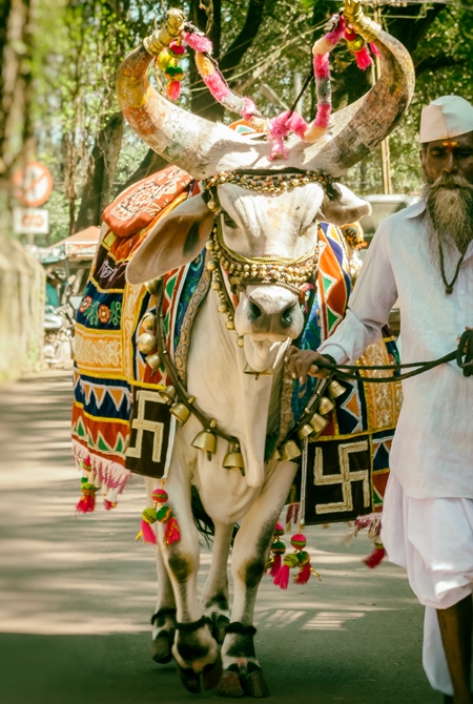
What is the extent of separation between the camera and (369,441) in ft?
24.6

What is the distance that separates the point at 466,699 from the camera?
5.86 metres

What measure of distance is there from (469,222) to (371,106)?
91 cm

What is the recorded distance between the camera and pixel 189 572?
7077 mm

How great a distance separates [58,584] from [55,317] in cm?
2688

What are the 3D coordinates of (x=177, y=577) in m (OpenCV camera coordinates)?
(-0.22, 0.83, 7.10)

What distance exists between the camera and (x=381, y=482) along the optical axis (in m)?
7.73

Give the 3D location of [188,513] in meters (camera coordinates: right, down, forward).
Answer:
(-0.18, 0.59, 7.09)

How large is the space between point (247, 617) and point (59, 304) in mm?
33687

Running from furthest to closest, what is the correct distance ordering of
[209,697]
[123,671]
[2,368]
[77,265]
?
[77,265] → [209,697] → [123,671] → [2,368]

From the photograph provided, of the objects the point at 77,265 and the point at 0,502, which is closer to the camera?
the point at 0,502

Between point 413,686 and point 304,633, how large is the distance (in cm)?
135

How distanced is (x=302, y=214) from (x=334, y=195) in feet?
1.66

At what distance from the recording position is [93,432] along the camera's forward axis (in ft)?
27.5

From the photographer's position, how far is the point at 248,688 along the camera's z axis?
7017mm

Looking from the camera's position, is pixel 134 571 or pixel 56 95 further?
pixel 134 571

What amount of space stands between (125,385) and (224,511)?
1.01m

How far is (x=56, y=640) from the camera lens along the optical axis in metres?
2.05

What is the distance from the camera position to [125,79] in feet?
21.3

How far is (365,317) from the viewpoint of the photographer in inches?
256

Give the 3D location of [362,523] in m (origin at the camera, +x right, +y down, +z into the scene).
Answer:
(0.50, 0.68, 7.60)

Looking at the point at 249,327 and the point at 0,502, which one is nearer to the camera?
the point at 0,502

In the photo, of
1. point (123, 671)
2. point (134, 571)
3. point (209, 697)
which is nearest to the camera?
point (123, 671)
